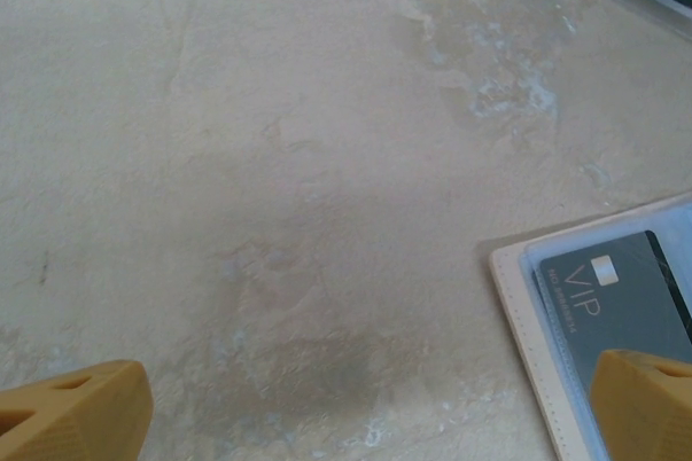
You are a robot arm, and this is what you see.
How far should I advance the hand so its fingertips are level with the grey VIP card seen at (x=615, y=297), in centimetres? 7.5 centimetres forward.
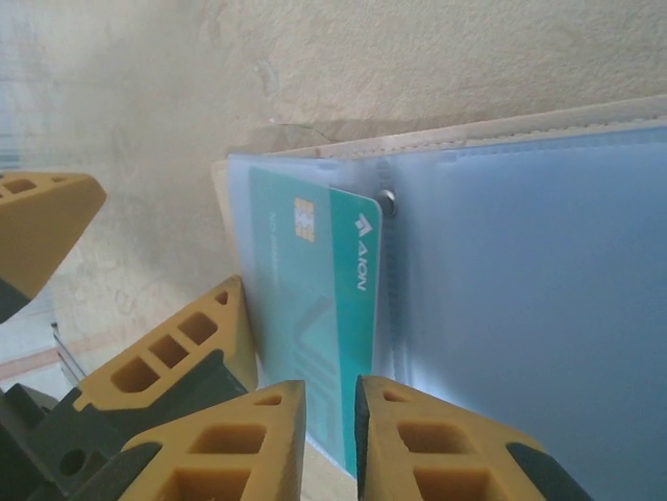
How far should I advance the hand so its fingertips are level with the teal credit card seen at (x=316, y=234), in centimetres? 3.0 centimetres forward.
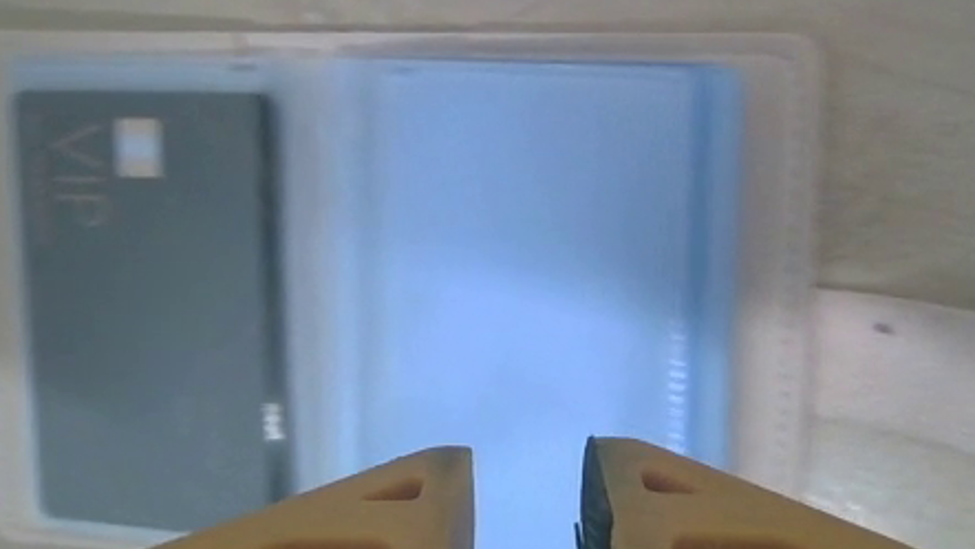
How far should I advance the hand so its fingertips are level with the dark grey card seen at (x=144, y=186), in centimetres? 8.0 centimetres forward.
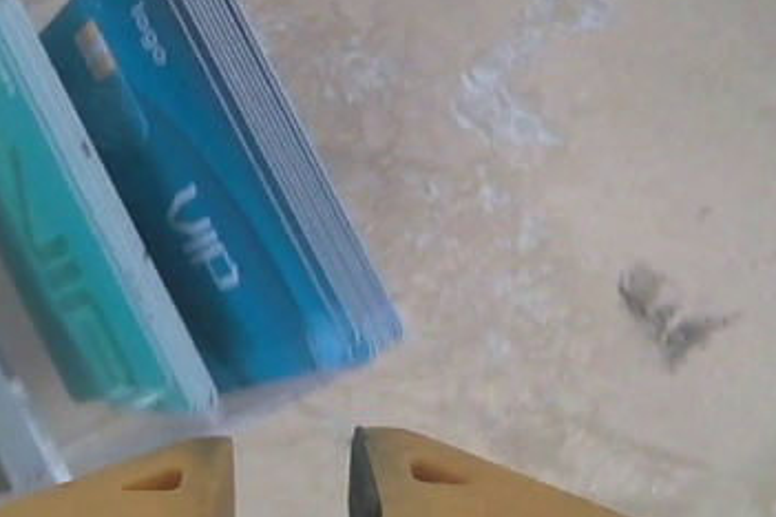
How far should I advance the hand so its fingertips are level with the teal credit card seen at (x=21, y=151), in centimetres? 8.4 centimetres forward.
